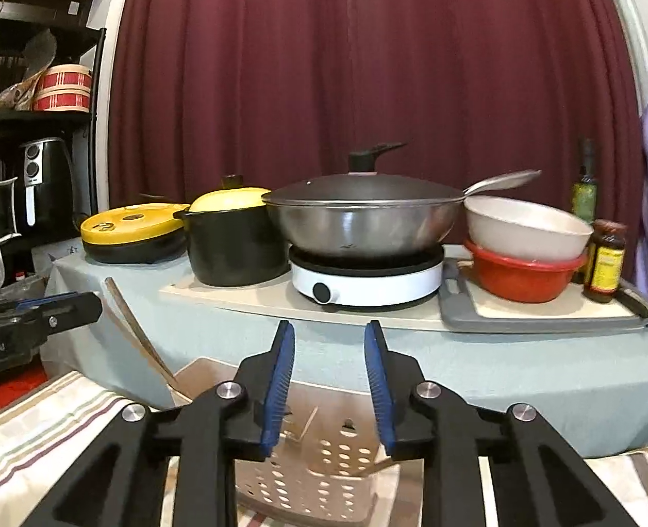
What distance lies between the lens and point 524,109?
63.4 cm

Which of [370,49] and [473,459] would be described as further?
[370,49]

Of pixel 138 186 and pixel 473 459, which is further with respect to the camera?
pixel 138 186

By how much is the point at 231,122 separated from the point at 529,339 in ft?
3.192

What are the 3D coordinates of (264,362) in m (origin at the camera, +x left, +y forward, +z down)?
(0.019, 0.096, 0.031)

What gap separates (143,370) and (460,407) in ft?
1.974

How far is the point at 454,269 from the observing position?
56.0cm

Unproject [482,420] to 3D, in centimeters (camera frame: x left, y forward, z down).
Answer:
(-4.1, 6.8, 4.1)

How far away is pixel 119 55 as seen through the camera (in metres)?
0.847

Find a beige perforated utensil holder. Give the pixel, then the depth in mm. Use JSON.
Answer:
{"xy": [309, 476], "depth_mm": 205}

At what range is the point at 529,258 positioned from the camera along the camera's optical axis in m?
0.369

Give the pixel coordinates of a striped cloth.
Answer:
[46, 424]

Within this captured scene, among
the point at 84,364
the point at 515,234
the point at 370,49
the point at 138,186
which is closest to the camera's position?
the point at 515,234

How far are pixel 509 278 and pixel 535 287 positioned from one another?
4.5 centimetres

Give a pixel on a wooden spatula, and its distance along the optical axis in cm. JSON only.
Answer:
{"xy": [133, 321], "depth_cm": 22.2}

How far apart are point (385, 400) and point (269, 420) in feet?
0.105

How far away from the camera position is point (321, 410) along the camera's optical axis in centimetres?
25.3

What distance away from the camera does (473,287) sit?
18.94 inches

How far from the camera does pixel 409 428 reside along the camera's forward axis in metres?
0.069

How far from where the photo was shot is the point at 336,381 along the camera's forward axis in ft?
1.199
